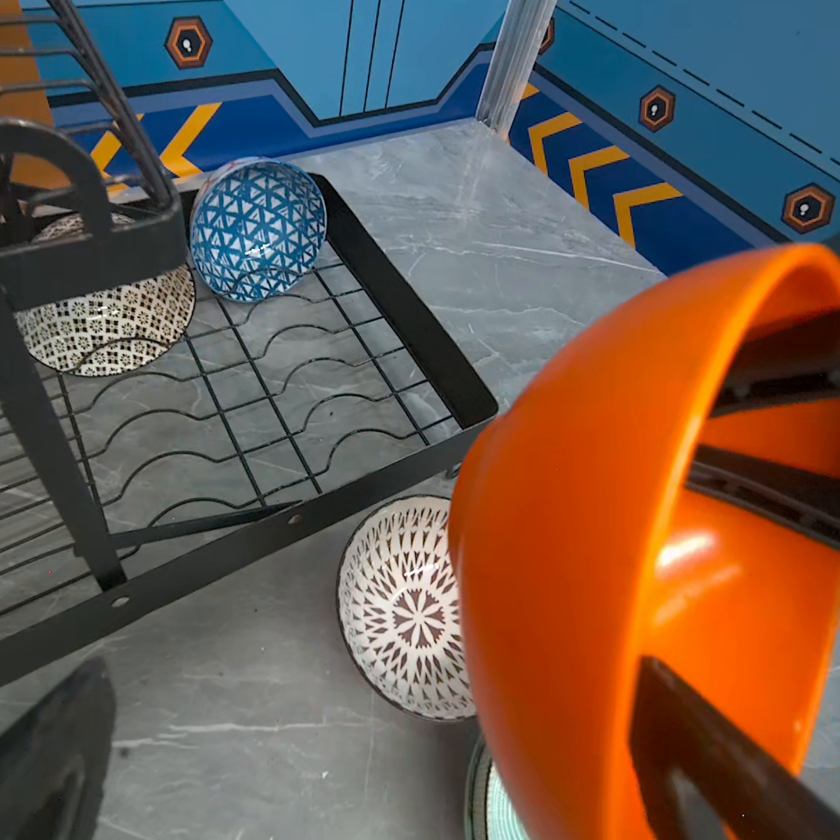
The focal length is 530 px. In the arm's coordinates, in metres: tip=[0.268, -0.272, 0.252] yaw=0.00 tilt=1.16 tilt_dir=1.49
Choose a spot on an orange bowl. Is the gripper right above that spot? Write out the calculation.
Orange bowl: pixel (613, 568)
Where the gripper would land: (282, 799)
Error right in the picture ~ 0.018 m
Error up in the picture ~ 0.002 m
Picture right, in the arm's axes = (cos(yaw), sin(yaw)) = (cos(0.00), sin(0.00)) = (1.000, 0.000)
Picture up, in the arm's axes = (-sin(yaw), cos(yaw)) = (0.000, 1.000)
Move = error right * picture right + error up * picture up = 0.018 * (1.000, 0.000) + 0.002 * (0.000, 1.000) = (0.018, 0.002) m
Goal = tip + move = (0.268, -0.272) + (0.018, 0.002) = (0.286, -0.270) m
Distance to move = sqrt(0.018**2 + 0.002**2) = 0.018 m
Lined up (within 0.02 m)? 0.018 < 0.02, so yes
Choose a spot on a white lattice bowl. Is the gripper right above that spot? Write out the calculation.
White lattice bowl: pixel (399, 588)
Where the gripper would land: (282, 799)
Error right in the picture ~ 0.063 m
Error up in the picture ~ 0.101 m
Picture right, in the arm's axes = (cos(yaw), sin(yaw)) = (cos(0.00), sin(0.00)) = (1.000, 0.000)
Picture up, in the arm's axes = (-sin(yaw), cos(yaw)) = (0.000, 1.000)
Move = error right * picture right + error up * picture up = 0.063 * (1.000, 0.000) + 0.101 * (0.000, 1.000) = (0.063, 0.101) m
Goal = tip + move = (0.268, -0.272) + (0.063, 0.101) = (0.331, -0.171) m
Distance to move = sqrt(0.063**2 + 0.101**2) = 0.119 m
Lined up (within 0.02 m)? 0.119 >= 0.02, so no
